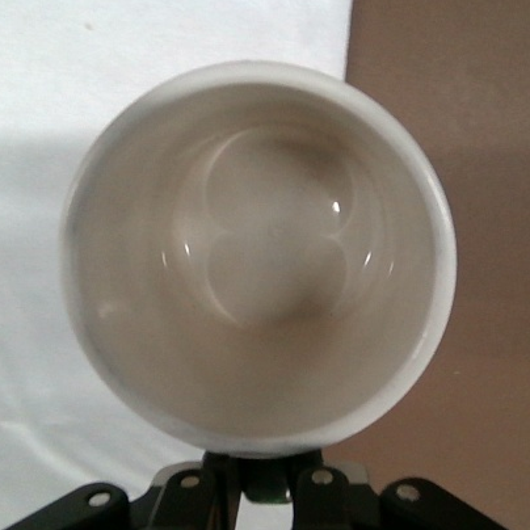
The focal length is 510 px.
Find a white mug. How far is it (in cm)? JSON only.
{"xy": [260, 248], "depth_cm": 19.2}
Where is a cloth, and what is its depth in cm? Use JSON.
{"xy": [20, 40], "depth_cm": 28.5}
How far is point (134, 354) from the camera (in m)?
0.14
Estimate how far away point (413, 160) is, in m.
0.13
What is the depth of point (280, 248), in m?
0.19
